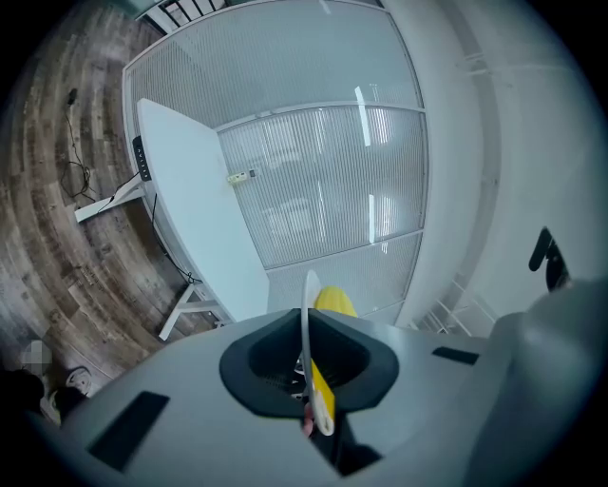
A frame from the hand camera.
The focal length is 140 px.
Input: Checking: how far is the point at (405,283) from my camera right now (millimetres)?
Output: 1553 mm.
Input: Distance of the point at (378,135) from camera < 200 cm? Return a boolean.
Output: True
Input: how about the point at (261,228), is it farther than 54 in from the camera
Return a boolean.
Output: False
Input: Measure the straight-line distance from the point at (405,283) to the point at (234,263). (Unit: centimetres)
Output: 189.4 cm.
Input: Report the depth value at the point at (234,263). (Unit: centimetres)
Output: 68.1 cm.
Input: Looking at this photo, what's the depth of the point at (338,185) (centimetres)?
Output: 95.3 cm.
